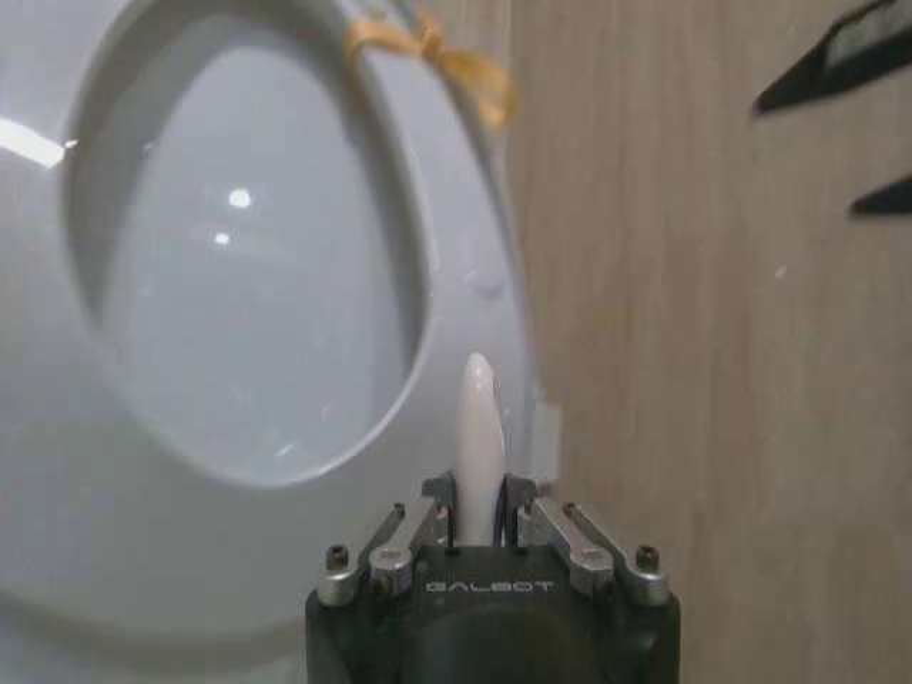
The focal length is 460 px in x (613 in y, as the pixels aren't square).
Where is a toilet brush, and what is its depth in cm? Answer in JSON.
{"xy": [478, 422], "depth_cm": 18.7}
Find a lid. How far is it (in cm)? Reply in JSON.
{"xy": [242, 284], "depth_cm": 30.9}
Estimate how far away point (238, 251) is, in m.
0.313
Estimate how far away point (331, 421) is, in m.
0.315
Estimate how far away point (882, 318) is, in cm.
44.0
